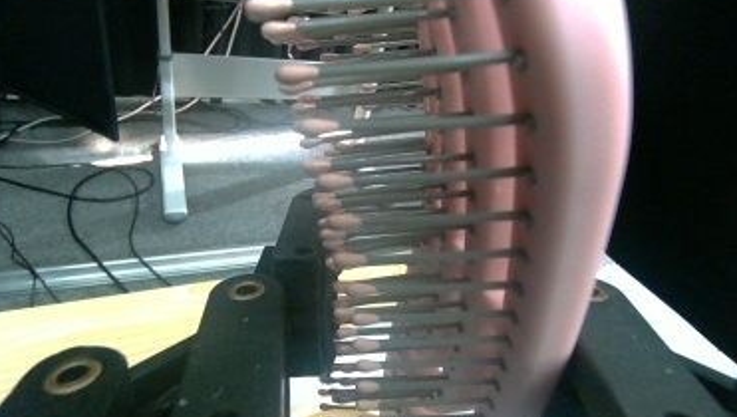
Of pixel (161,223) and pixel (509,352), the lower depth value goes to pixel (509,352).
The image puts pixel (287,132) at a depth of 1.9 m.
Of pixel (165,136) and pixel (626,330), the one nearer the lens is pixel (626,330).
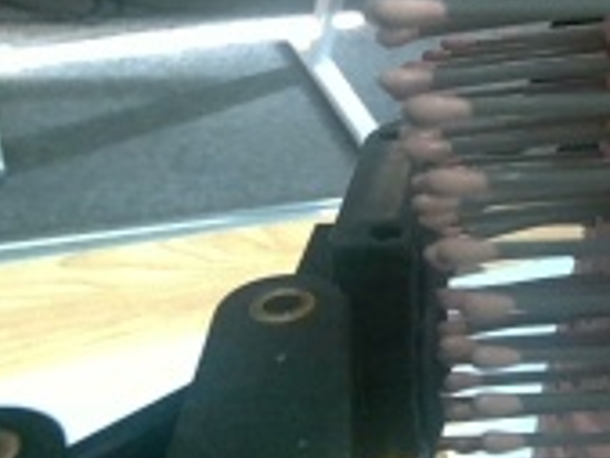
Of pixel (301,30) and pixel (66,373), the lower depth value goes to pixel (66,373).
The image puts pixel (283,149) at a depth of 1.6 m.
Of pixel (88,131) and pixel (315,84), the one nearer the lens is pixel (88,131).
